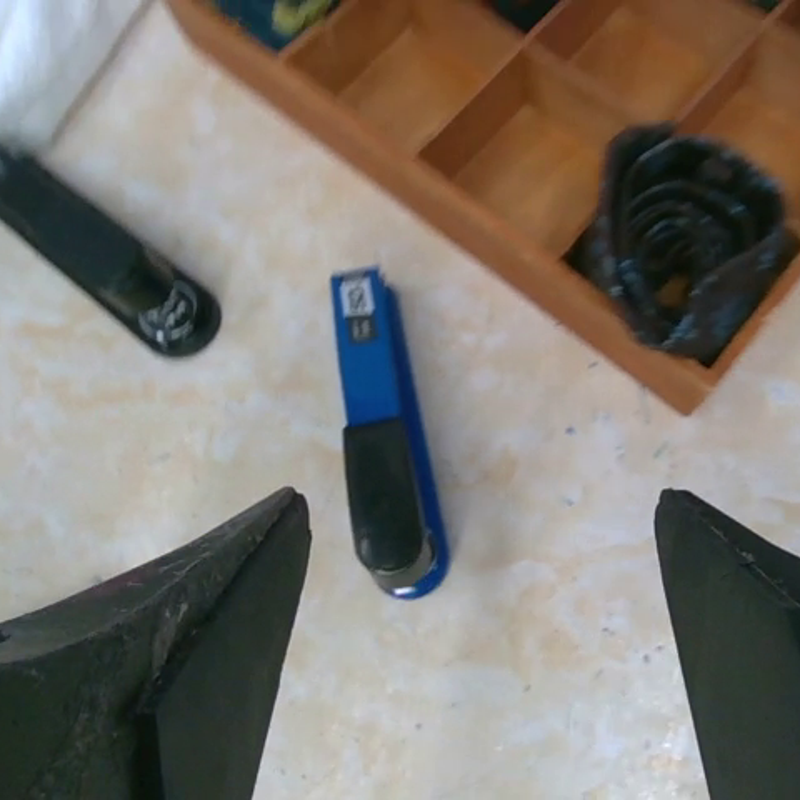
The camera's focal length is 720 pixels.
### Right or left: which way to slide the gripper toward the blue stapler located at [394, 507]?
left

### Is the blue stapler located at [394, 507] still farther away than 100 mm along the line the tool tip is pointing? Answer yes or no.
No.

